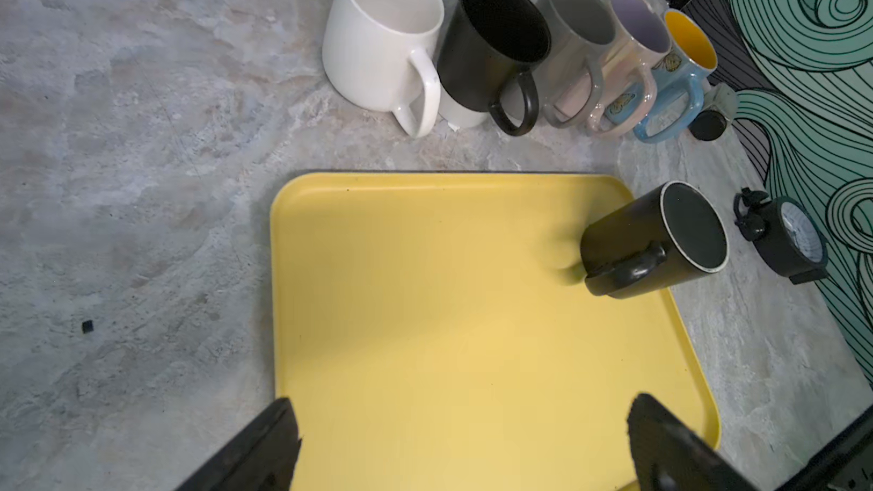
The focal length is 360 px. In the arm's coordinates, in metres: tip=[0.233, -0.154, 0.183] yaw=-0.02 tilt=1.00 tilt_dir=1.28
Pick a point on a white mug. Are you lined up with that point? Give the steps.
White mug: pixel (388, 4)
Going straight down, the gripper lands at: (353, 411)
Gap right in the image ≈ -0.017 m, ignoring height (the point only appears right of the landing spot because of the viewpoint)
Gap up in the image ≈ 0.299 m
Image right, in the arm's axes = (cos(yaw), sin(yaw)) = (cos(-0.02), sin(-0.02)) = (1.000, -0.020)
Image up, in the arm's axes = (-sin(yaw), cos(yaw)) = (0.020, 1.000)
Move = gap right × image right + gap up × image up = -0.017 × (1.000, -0.020) + 0.299 × (0.020, 1.000) = (-0.011, 0.299) m
Target = tip + move = (0.233, -0.154) + (-0.011, 0.299) = (0.222, 0.145) m
Length of the move = √((-0.011)² + 0.299²) = 0.299 m
Lined up (within 0.02 m)? 0.299 ≥ 0.02, so no
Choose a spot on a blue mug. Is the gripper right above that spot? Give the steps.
Blue mug: pixel (681, 71)
Going straight down, the gripper lands at: (353, 411)
Gap right in the image ≈ 0.301 m
Gap up in the image ≈ 0.311 m
Image right, in the arm's axes = (cos(yaw), sin(yaw)) = (cos(-0.02), sin(-0.02)) = (1.000, -0.020)
Image up, in the arm's axes = (-sin(yaw), cos(yaw)) = (0.020, 1.000)
Move = gap right × image right + gap up × image up = 0.301 × (1.000, -0.020) + 0.311 × (0.020, 1.000) = (0.307, 0.305) m
Target = tip + move = (0.233, -0.154) + (0.307, 0.305) = (0.540, 0.151) m
Length of the move = √(0.307² + 0.305²) = 0.433 m
Lined up (within 0.02 m)? 0.433 ≥ 0.02, so no
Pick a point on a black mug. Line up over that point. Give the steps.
Black mug: pixel (656, 243)
Going straight down, the gripper lands at: (353, 411)
Gap right in the image ≈ 0.214 m
Gap up in the image ≈ 0.111 m
Image right, in the arm's axes = (cos(yaw), sin(yaw)) = (cos(-0.02), sin(-0.02)) = (1.000, -0.020)
Image up, in the arm's axes = (-sin(yaw), cos(yaw)) = (0.020, 1.000)
Move = gap right × image right + gap up × image up = 0.214 × (1.000, -0.020) + 0.111 × (0.020, 1.000) = (0.216, 0.107) m
Target = tip + move = (0.233, -0.154) + (0.216, 0.107) = (0.449, -0.047) m
Length of the move = √(0.216² + 0.107²) = 0.241 m
Lined up to begin with (within 0.02 m)? 0.241 ≥ 0.02, so no
